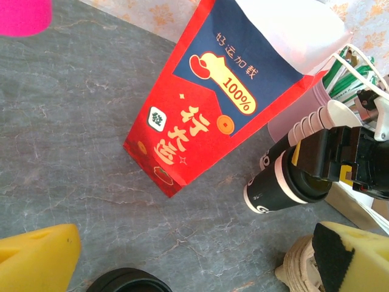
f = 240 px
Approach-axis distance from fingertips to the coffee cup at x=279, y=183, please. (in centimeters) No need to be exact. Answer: 23
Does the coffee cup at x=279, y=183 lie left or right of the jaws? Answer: right
